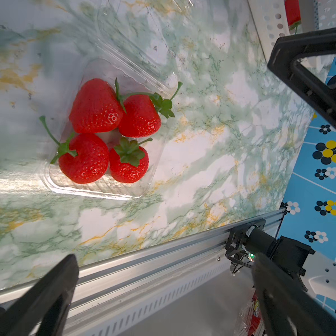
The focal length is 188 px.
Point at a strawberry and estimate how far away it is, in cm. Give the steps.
Pixel: (96, 107)
Opposite edges: (69, 119), (116, 97)
Span in pixels = √((116 - 69)² + (119 - 97)²) = 52 px
Real span ≈ 4.2 cm
Depth = focal length · real span / span in pixels = 188 · 4.2 / 52 = 15.2 cm
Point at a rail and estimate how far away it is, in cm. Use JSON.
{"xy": [145, 261], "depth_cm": 28.1}
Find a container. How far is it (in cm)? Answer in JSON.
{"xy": [99, 191], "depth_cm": 20.0}
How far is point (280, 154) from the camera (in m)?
0.522
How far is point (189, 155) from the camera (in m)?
0.279
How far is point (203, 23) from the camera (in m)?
0.226
